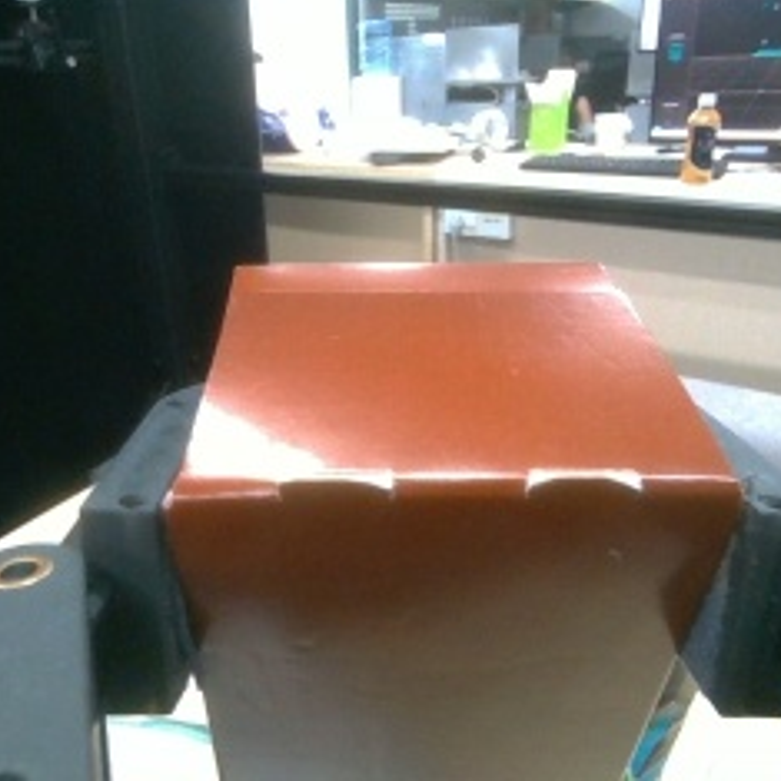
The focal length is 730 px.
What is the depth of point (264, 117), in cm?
195.4
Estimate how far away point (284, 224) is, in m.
1.980
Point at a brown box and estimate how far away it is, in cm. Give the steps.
Position in the image: (453, 513)
Edge pixels: (171, 521), (732, 521)
Span in the image = 732 − 171 = 561 px
Actual span ≈ 5.5 cm
Depth = focal length × actual span / span in the image = 730 × 5.5 / 561 = 7.2 cm
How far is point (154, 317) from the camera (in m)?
1.602
